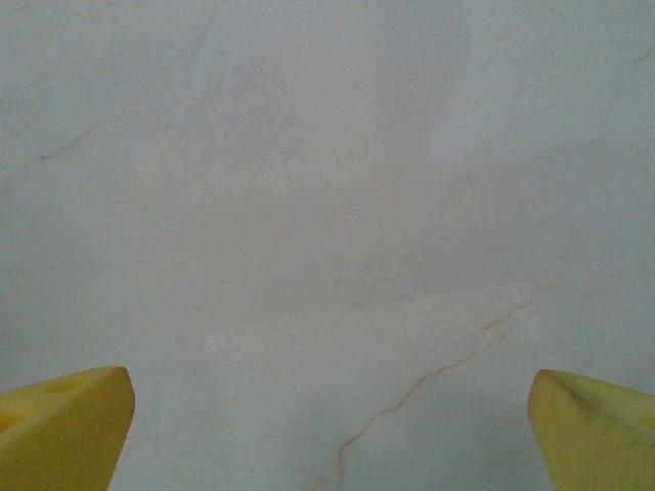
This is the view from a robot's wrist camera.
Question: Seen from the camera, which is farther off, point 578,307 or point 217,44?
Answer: point 217,44

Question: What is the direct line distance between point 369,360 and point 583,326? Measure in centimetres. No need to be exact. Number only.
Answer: 8

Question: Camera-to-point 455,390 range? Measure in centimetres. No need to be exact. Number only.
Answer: 15

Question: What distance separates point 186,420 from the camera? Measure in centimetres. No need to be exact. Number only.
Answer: 17

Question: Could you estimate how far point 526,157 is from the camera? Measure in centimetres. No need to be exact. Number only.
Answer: 18

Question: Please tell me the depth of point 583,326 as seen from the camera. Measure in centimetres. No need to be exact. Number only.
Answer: 15

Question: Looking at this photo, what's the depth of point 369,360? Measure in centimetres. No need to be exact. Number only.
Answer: 17

